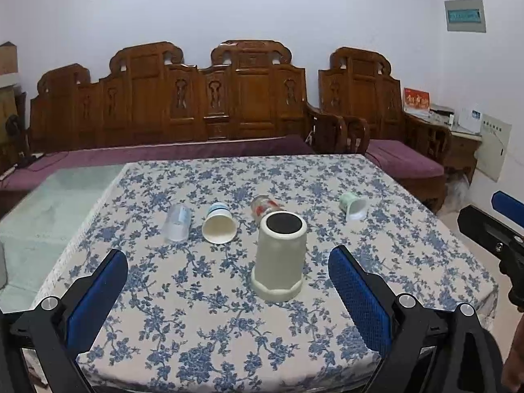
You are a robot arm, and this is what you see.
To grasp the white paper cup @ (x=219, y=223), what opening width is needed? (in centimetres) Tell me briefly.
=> Close to 7.5 cm.
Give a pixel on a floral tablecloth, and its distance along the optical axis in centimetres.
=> (x=213, y=313), 35.5 cm
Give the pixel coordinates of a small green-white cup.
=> (x=354, y=206)
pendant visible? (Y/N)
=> N
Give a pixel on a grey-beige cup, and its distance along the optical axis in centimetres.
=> (x=279, y=257), 33.8 cm
